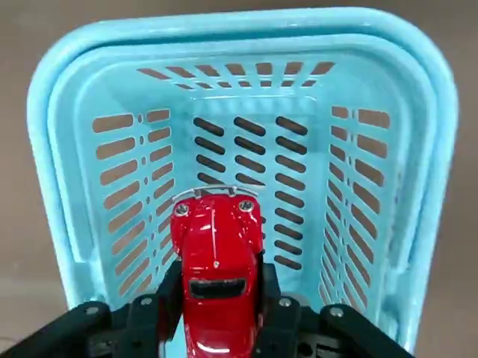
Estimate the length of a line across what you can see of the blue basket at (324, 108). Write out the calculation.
Actual size ≈ 22.8 cm
Opposite edges: (29, 133), (444, 186)
Size in the image = √((444 − 29)² + (186 − 133)²) = 418 px
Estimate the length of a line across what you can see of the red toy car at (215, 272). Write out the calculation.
Actual size ≈ 3.6 cm
Opposite edges: (182, 274), (259, 270)
Size in the image = √((259 − 182)² + (274 − 270)²) = 77 px
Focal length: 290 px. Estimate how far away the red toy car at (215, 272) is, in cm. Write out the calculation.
Depth = focal length × actual size ÷ size in the image = 290 × 3.6 ÷ 77 = 13.6 cm
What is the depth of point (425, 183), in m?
0.153
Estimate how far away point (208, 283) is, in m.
0.130
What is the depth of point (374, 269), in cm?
19.9
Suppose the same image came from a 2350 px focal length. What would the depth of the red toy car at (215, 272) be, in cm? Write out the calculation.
Depth = focal length × actual size ÷ size in the image = 2350 × 3.6 ÷ 77 = 109.9 cm
